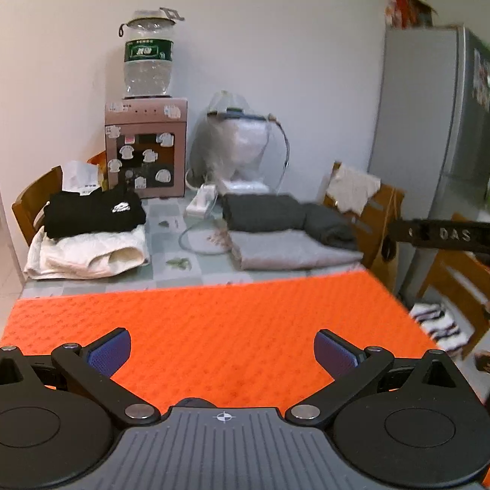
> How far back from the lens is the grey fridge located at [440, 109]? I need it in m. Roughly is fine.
I'd estimate 0.80 metres.
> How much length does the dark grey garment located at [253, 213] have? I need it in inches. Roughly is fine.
8 inches, roughly.
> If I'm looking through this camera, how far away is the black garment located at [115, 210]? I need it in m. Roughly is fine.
Its depth is about 0.58 metres.
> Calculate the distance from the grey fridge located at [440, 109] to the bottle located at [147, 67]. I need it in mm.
My estimate is 1172 millimetres.
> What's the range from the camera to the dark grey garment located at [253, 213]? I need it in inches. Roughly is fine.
It's roughly 27 inches from the lens.
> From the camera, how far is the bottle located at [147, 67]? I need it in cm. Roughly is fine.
The bottle located at [147, 67] sits about 73 centimetres away.
